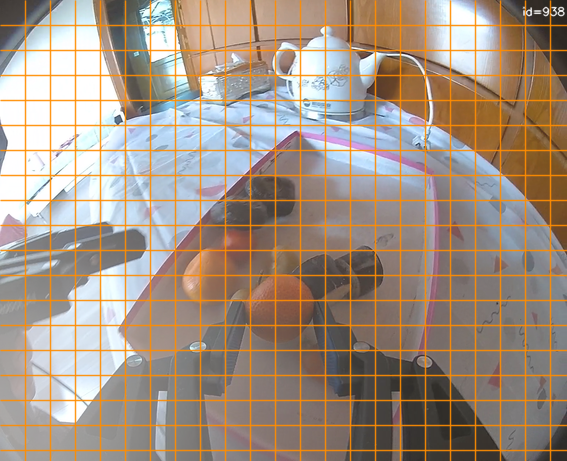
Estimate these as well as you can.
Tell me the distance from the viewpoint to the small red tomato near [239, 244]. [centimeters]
16.4 centimeters
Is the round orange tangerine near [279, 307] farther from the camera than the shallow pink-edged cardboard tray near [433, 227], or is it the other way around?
the shallow pink-edged cardboard tray
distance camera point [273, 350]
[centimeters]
13.6 centimeters
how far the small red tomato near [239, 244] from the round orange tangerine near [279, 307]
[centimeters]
7.5 centimeters
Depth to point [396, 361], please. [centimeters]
6.9 centimeters
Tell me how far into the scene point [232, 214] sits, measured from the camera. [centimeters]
15.8 centimeters
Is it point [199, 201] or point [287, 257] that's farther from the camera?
point [199, 201]
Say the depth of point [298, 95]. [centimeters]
34.3 centimeters
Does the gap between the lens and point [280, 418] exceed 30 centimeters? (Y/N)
N
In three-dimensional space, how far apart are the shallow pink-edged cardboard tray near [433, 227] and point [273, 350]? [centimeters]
17.0 centimeters
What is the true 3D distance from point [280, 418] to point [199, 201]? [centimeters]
22.6 centimeters
